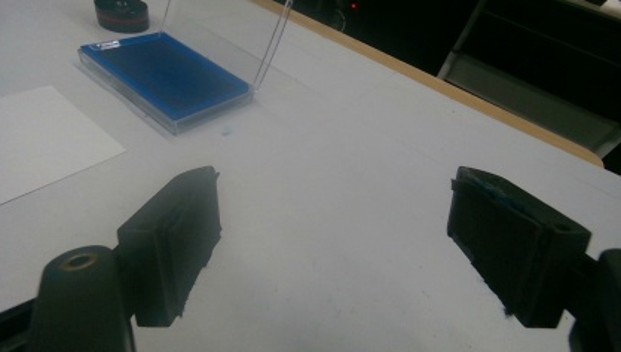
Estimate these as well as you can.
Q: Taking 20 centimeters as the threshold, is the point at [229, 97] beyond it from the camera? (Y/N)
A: Y.
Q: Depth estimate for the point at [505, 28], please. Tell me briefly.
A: Estimated at 138.9 centimeters.
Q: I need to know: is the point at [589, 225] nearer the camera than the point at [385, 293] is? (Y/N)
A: N.
